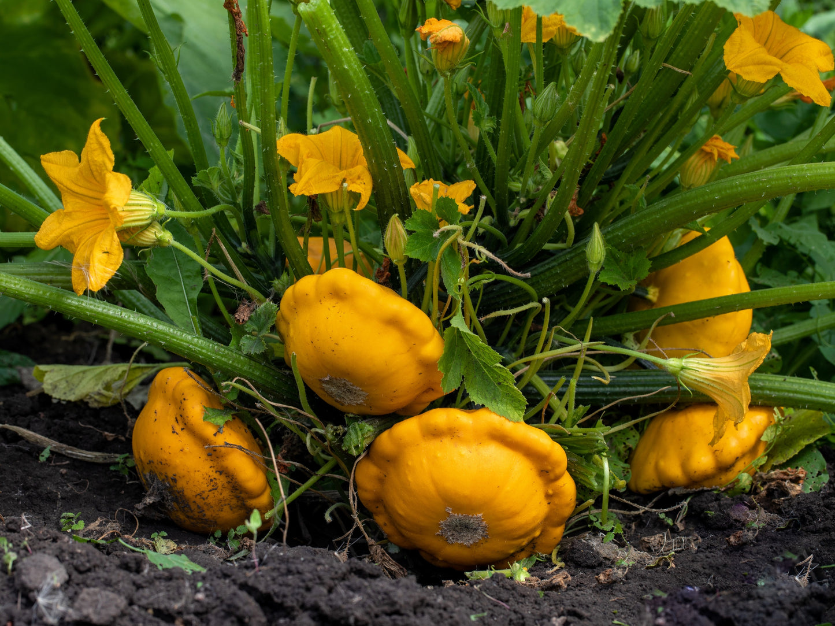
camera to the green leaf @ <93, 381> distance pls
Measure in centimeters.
about 79.5 cm
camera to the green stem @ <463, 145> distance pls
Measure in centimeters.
about 67.6 cm
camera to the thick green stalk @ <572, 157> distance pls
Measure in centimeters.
about 65.6 cm
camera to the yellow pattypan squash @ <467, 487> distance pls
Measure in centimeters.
about 64.0 cm
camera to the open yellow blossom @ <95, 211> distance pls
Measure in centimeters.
about 64.3 cm
